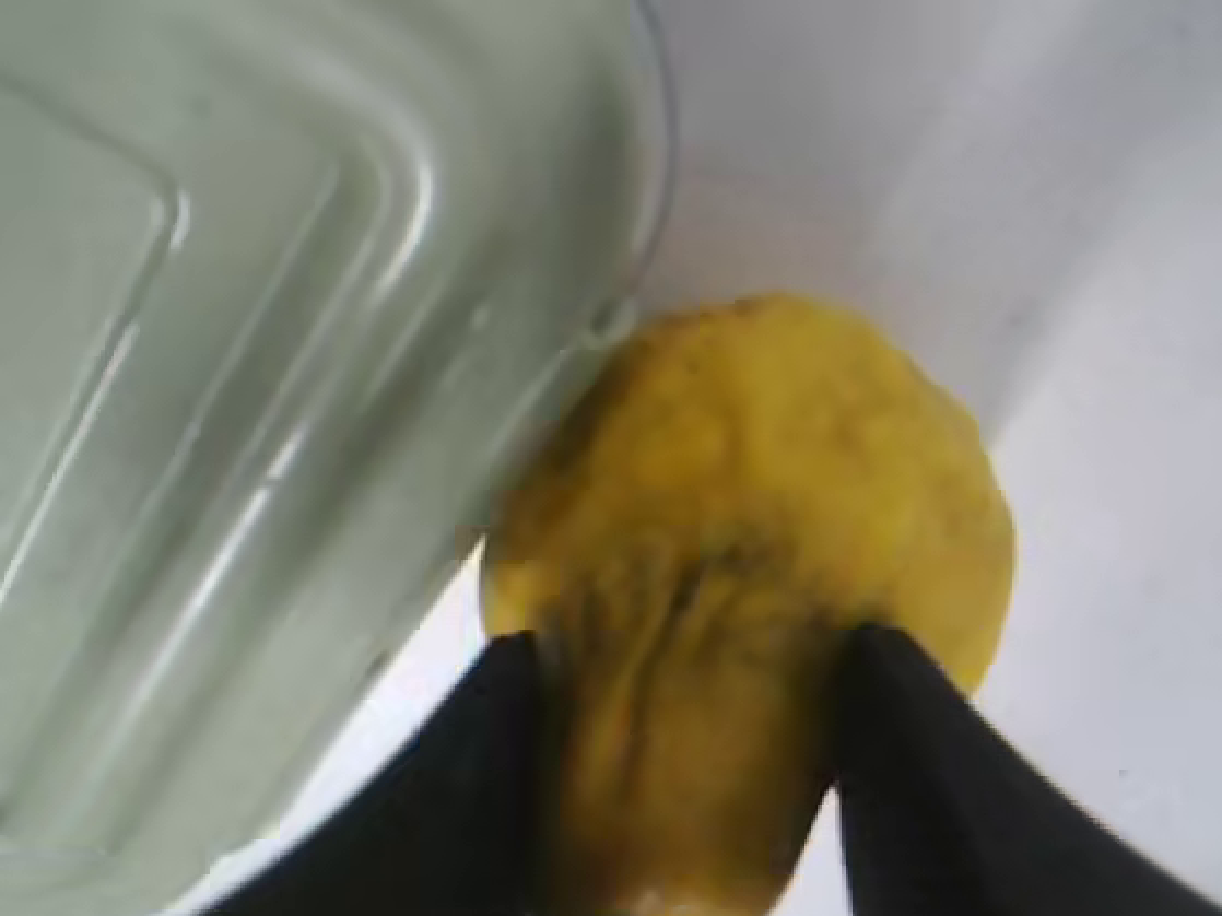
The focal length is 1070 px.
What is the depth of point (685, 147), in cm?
15.3
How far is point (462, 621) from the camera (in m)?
0.19
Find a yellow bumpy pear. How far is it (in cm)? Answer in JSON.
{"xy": [759, 490], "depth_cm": 11.2}
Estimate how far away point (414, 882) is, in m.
0.07
